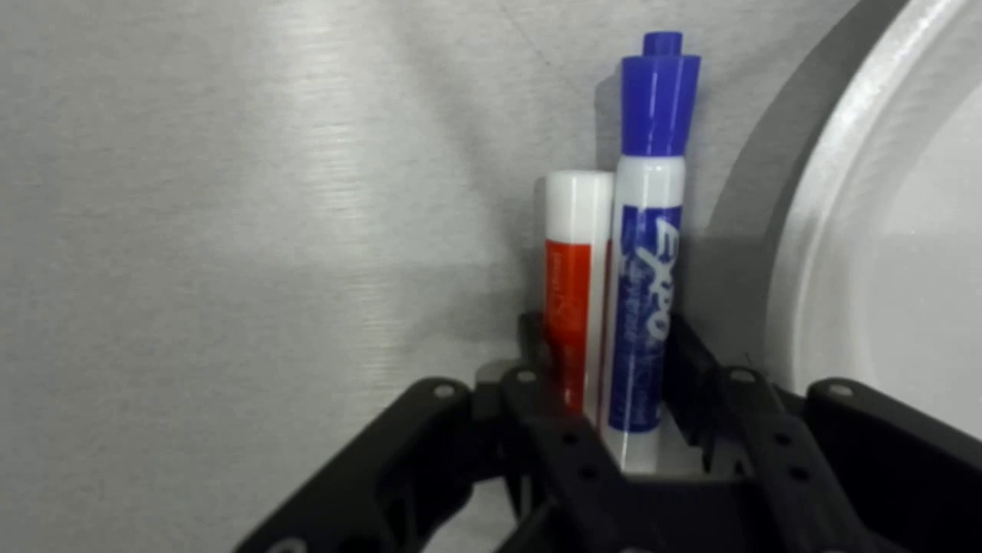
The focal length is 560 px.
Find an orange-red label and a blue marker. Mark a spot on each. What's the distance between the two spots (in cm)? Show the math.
Orange-red label: at (568, 256), depth ≈ 14.7 cm
Blue marker: at (660, 74), depth ≈ 12.9 cm
Gap in the image plane ≈ 4.5 cm
Depth gap = 14.7 - 12.9 = 1.8 cm
Distance = √(gap in the image plane² + depth gap²) = √(4.5² + 1.8²) = 4.8 cm
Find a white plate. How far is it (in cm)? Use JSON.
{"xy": [874, 304], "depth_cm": 16.1}
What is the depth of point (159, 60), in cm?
16.0
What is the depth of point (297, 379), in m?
0.187
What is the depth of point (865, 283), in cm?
16.0
